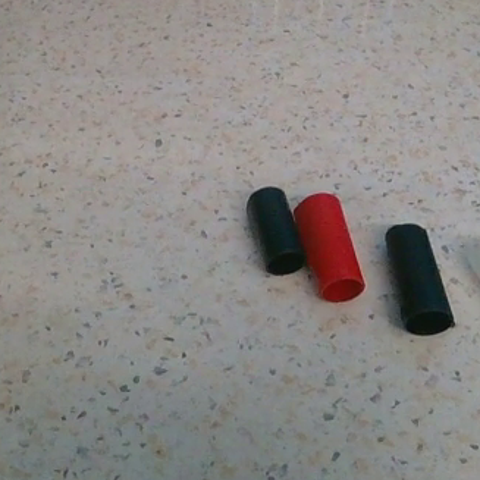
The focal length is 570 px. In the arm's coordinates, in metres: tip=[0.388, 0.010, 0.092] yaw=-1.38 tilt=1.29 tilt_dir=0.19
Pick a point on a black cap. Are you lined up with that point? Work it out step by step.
Black cap: at (426, 307)
Spot straight below the gripper: below the image
Gap right in the image ≈ 0.071 m
Gap up in the image ≈ 0.060 m
Image right, in the arm's axes = (cos(yaw), sin(yaw)) = (cos(-1.38), sin(-1.38)) = (0.190, -0.982)
Image up, in the arm's axes = (-sin(yaw), cos(yaw)) = (0.982, 0.190)
Move = gap right · image right + gap up · image up = 0.071 · (0.190, -0.982) + 0.060 · (0.982, 0.190) = (0.072, -0.058) m
New position = tip + move = (0.388, 0.010) + (0.072, -0.058) = (0.460, -0.048) m
Distance to move = √(0.072² + (-0.058)²) = 0.092 m
Lined up (within 0.02 m)? 0.092 ≥ 0.02, so no
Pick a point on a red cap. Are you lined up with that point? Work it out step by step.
Red cap: at (322, 222)
Spot straight below the gripper: below the image
Gap right in the image ≈ 0.044 m
Gap up in the image ≈ 0.094 m
Image right, in the arm's axes = (cos(yaw), sin(yaw)) = (cos(-1.38), sin(-1.38)) = (0.190, -0.982)
Image up, in the arm's axes = (-sin(yaw), cos(yaw)) = (0.982, 0.190)
Move = gap right · image right + gap up · image up = 0.044 · (0.190, -0.982) + 0.094 · (0.982, 0.190) = (0.101, -0.025) m
New position = tip + move = (0.388, 0.010) + (0.101, -0.025) = (0.489, -0.015) m
Distance to move = √(0.101² + (-0.025)²) = 0.104 m
Lined up (within 0.02 m)? 0.104 ≥ 0.02, so no
